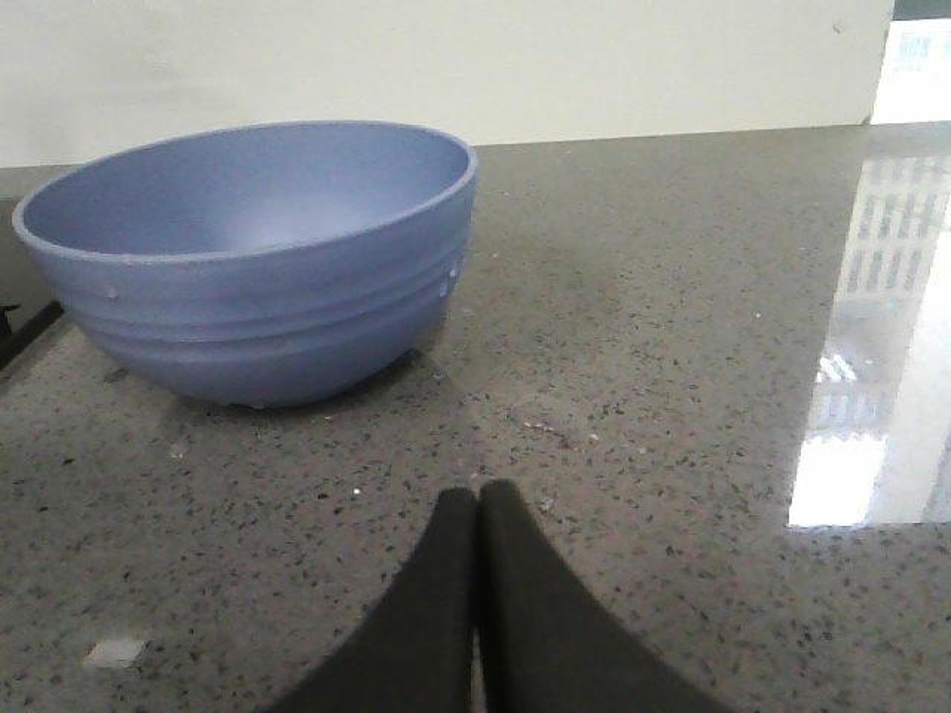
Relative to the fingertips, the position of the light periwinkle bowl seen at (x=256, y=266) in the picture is higher.
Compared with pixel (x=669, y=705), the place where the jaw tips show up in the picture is higher.
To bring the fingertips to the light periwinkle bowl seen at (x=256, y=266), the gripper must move 6 cm to the left, 2 cm up and 9 cm forward.
